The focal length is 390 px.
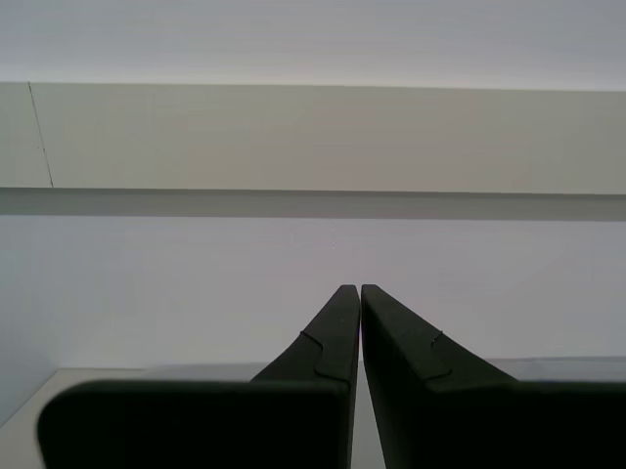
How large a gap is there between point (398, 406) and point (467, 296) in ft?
1.77

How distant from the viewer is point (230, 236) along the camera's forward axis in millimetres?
531

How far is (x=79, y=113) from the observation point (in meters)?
0.43

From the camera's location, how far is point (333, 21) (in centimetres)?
43.7

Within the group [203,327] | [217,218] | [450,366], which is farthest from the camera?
[203,327]

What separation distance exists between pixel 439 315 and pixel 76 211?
53.3cm

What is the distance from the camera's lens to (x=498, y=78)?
18.07 inches

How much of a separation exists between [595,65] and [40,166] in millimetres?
670

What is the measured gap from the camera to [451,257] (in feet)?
1.79

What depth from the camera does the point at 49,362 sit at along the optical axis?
59.2 cm

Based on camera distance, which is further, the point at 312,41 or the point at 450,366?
the point at 312,41

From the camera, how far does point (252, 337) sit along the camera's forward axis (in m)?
0.58

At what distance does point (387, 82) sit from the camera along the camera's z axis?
459mm

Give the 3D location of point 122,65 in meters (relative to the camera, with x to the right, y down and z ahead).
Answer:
(-0.233, -0.203, 0.449)

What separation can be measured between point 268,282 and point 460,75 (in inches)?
14.47

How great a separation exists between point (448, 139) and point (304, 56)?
7.64 inches

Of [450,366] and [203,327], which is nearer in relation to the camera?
[450,366]

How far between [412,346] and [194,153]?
430 millimetres

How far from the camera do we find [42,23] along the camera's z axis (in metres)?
0.43

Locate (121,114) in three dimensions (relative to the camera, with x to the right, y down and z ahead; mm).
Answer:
(-224, -139, 431)

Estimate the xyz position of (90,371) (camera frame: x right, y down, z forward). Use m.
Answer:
(-0.356, 0.207, 0.590)

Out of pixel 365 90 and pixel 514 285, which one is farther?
pixel 514 285

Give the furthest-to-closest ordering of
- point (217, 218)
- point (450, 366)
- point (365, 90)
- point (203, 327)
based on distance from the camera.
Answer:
point (203, 327) → point (217, 218) → point (365, 90) → point (450, 366)
